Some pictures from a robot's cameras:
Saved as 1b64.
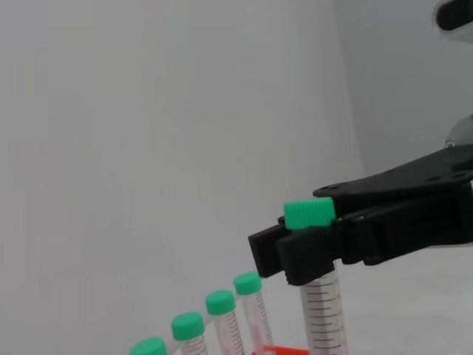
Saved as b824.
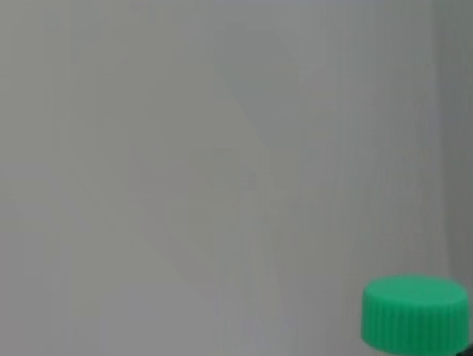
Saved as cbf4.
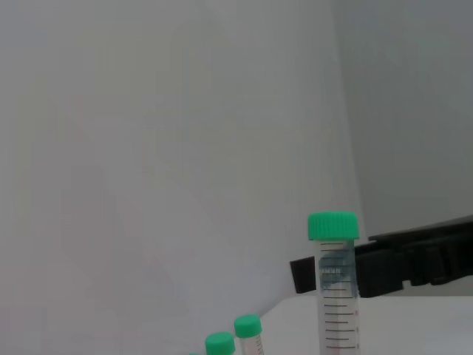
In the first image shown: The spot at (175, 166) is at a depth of 588 millimetres.
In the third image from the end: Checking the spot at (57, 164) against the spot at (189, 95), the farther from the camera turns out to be the spot at (189, 95).
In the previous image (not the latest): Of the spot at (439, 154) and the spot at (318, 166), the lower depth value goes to the spot at (318, 166).
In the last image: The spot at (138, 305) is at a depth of 522 millimetres.
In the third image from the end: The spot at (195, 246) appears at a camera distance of 599 millimetres.
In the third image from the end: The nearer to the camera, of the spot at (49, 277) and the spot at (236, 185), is the spot at (49, 277).
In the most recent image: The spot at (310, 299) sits 718 millimetres from the camera.
